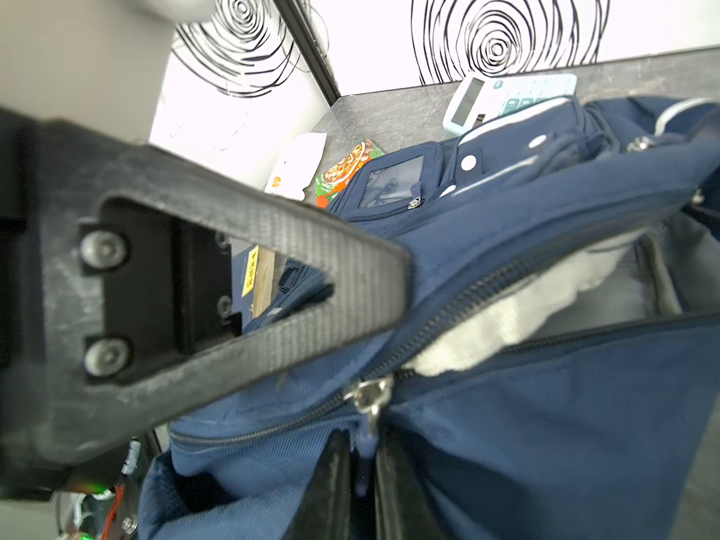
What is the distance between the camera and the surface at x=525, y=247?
0.066 m

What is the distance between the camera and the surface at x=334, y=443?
0.081 m

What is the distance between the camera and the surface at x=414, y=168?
0.375 m

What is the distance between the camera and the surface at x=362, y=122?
0.634 m

